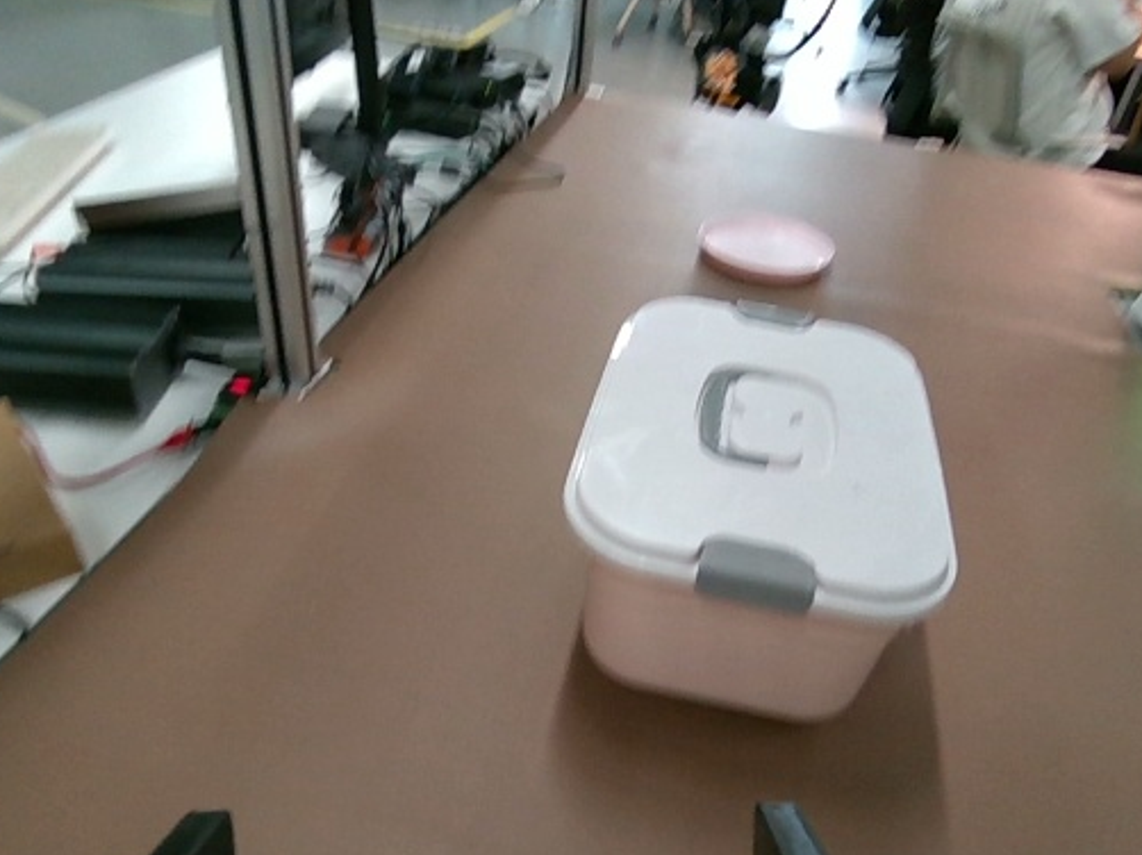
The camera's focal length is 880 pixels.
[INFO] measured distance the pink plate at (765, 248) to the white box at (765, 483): 74 cm.
